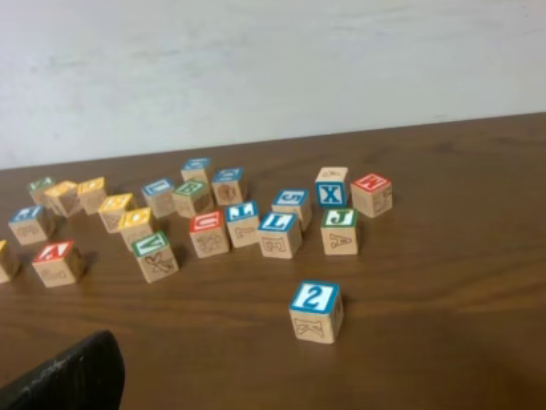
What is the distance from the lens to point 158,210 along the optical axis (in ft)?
1.637

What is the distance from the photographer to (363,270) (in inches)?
14.13

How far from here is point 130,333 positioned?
35.7 centimetres

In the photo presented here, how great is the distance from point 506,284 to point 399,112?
33.0cm

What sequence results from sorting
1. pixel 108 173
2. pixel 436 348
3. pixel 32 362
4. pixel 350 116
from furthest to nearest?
pixel 108 173 → pixel 350 116 → pixel 32 362 → pixel 436 348

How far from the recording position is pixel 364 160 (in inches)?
20.73

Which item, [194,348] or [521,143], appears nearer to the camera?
[194,348]

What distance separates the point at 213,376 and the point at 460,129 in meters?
0.438

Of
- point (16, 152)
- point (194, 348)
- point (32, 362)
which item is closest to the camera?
point (194, 348)

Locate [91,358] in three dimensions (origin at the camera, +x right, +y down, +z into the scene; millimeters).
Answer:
(-35, 30, 90)

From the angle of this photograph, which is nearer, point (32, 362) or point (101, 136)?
point (32, 362)

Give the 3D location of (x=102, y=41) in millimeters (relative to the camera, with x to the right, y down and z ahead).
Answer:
(-223, -217, 600)

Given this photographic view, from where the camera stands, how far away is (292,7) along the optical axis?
1.748ft

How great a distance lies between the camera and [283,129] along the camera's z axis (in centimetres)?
62.4

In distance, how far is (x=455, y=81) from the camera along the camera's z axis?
54.5 cm

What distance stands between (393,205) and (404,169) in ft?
0.251

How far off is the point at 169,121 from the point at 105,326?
0.355 metres

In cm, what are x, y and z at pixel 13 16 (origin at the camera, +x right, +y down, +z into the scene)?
(-33.5, -24.6, 60.2)

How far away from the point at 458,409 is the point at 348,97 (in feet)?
1.419

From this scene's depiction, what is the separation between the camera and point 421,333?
29.1 centimetres

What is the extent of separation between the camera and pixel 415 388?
258 millimetres

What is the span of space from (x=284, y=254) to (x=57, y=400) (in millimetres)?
317

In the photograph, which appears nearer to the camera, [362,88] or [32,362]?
[32,362]
